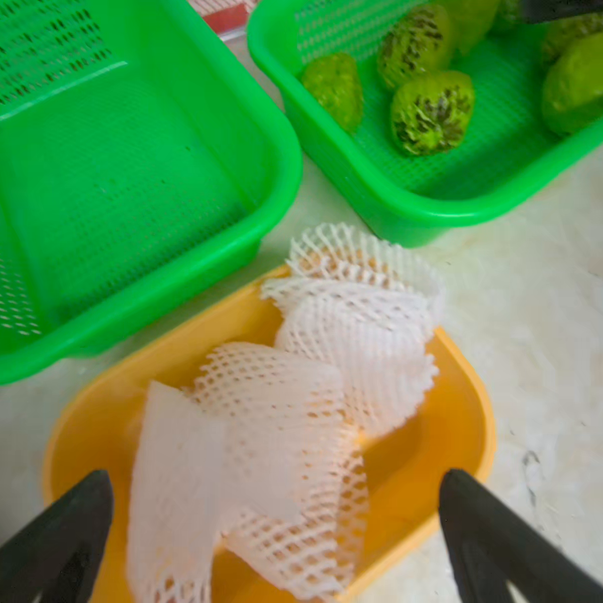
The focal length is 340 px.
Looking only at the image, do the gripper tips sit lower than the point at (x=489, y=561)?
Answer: no
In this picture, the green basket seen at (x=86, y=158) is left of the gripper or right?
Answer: left
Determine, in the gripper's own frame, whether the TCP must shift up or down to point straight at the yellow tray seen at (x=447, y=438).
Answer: down
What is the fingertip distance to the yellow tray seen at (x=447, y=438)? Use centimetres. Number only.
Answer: 16.0
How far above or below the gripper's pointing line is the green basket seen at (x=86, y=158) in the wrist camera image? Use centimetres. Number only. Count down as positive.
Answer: -5.0
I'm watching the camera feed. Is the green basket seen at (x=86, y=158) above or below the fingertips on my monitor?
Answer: above
